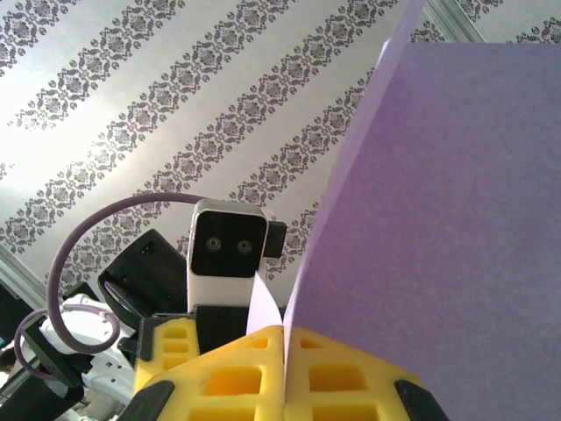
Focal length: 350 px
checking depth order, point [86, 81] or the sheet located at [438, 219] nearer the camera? sheet located at [438, 219]
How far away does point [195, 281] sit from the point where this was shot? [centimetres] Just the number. 19.8
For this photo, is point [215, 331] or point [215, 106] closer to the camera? point [215, 331]
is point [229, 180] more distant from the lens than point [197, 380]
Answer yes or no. Yes.
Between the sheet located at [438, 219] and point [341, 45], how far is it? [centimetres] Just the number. 49.2
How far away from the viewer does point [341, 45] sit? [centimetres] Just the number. 57.0
